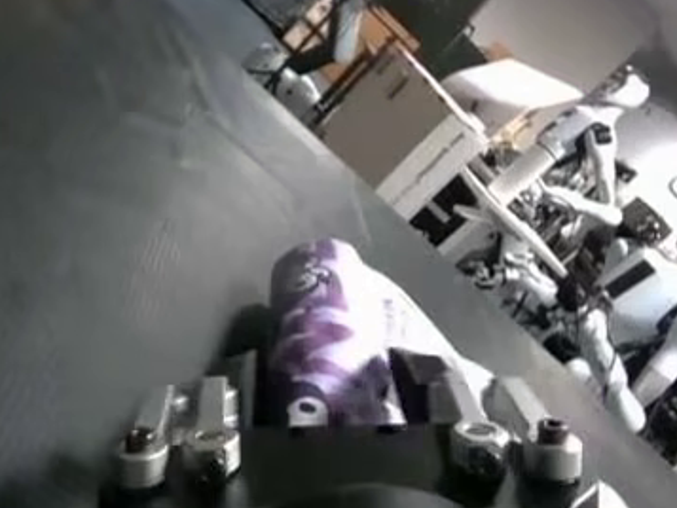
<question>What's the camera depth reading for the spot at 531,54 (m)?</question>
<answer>7.26 meters.</answer>
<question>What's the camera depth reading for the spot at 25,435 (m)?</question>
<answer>0.15 meters.</answer>
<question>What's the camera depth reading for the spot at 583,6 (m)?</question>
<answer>7.04 meters.</answer>
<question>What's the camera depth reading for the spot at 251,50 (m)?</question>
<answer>4.63 meters.</answer>
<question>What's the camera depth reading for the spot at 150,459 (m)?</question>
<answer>0.15 meters.</answer>
